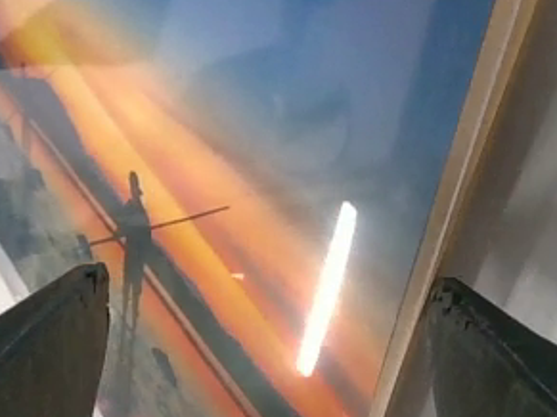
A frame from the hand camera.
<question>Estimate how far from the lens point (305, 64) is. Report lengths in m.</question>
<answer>0.178 m from the camera.</answer>
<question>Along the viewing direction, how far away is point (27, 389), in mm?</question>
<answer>The camera is 104 mm from point (27, 389).</answer>
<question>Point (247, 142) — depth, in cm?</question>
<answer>It's roughly 20.4 cm from the lens.</answer>
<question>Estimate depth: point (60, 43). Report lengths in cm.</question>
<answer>That's 29.5 cm.</answer>
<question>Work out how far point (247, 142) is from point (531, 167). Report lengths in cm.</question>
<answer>That's roughly 8.2 cm.</answer>
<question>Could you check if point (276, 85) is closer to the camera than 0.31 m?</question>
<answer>Yes.</answer>
